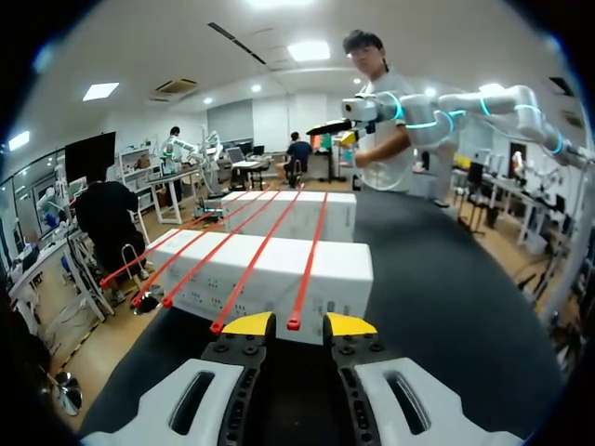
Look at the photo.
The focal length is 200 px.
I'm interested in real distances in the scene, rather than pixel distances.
Work out how far pixel (198,239) is from pixel (245,360).
Answer:
About 19.9 centimeters, straight-line.
Estimate the camera's range to pixel (434,190).
Answer:
Maybe 207.5 centimeters.
Next: depth of pixel (344,241) minus depth of pixel (245,360).
Answer:
by 31.8 centimeters
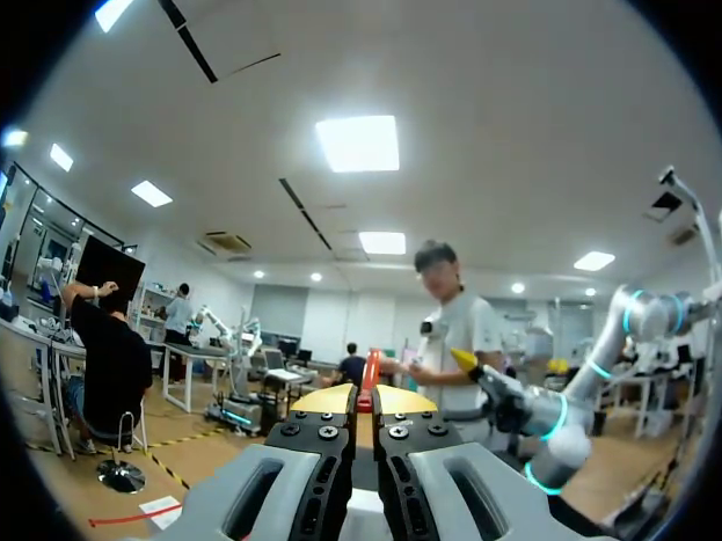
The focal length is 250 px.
Work out how far pixel (545,395) is from pixel (503,196).
Answer:
About 236.9 centimeters, straight-line.
Estimate the camera's range to pixel (545,395).
Answer:
Maybe 31.9 centimeters.
Next: depth of pixel (503,196) minus depth of pixel (374,152).
Answer:
by 31.7 centimeters
